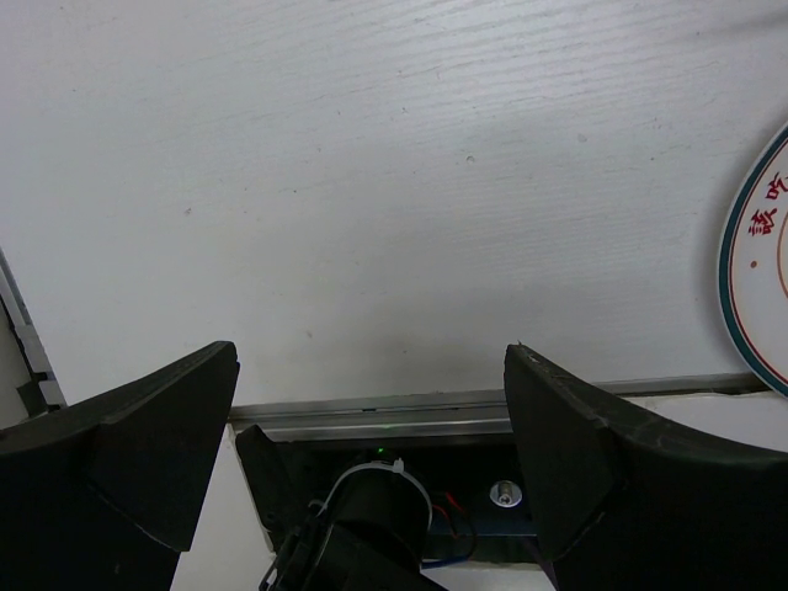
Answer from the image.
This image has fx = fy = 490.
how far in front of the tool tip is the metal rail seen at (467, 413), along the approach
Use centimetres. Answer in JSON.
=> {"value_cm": 5}
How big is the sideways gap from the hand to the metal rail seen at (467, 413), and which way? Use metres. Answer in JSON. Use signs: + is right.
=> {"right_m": 0.06}
